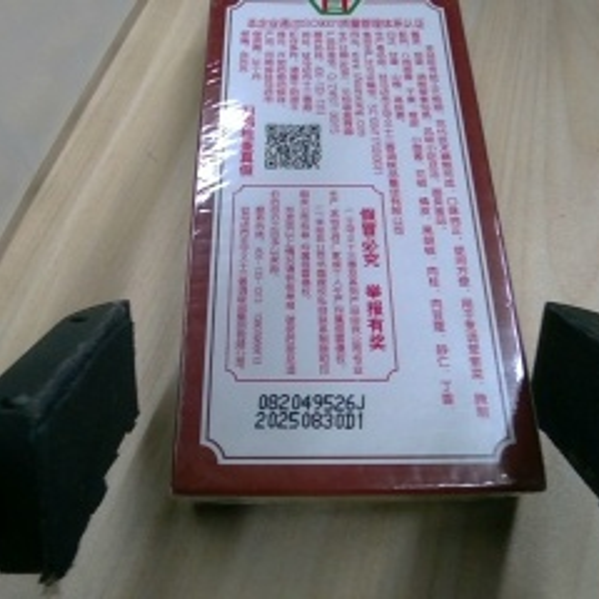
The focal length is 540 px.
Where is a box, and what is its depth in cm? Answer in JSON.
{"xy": [355, 395], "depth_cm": 8.8}
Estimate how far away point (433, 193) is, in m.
0.103
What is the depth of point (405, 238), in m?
0.099
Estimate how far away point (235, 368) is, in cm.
8.9
